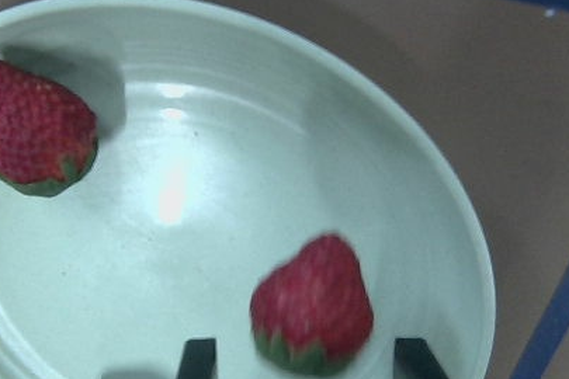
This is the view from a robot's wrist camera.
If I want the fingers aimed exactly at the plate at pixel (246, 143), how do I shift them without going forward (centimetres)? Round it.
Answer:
2 left / 5 up
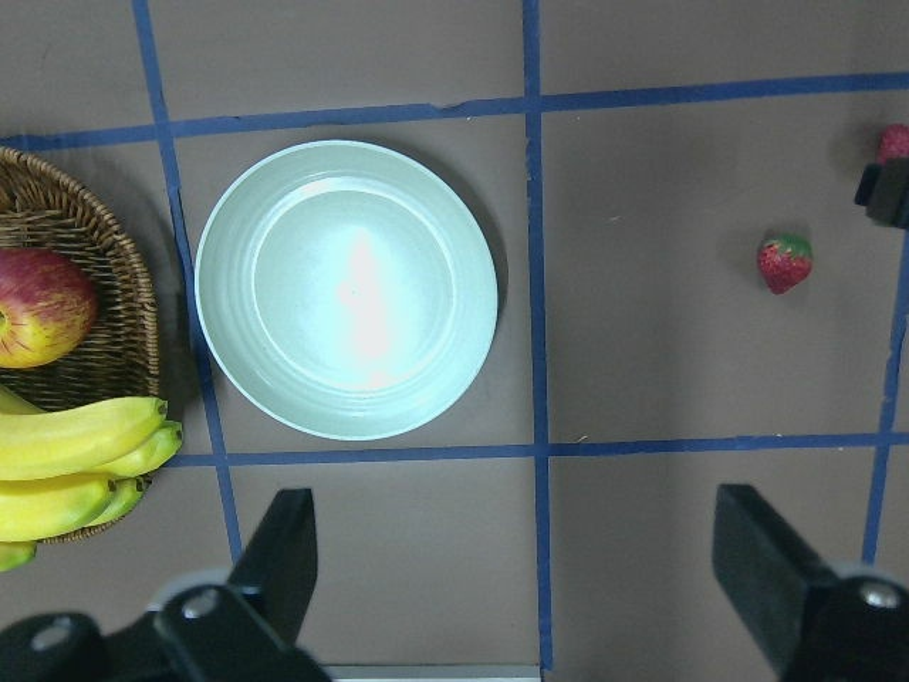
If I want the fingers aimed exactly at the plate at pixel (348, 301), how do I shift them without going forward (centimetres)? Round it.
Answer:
10 left / 0 up
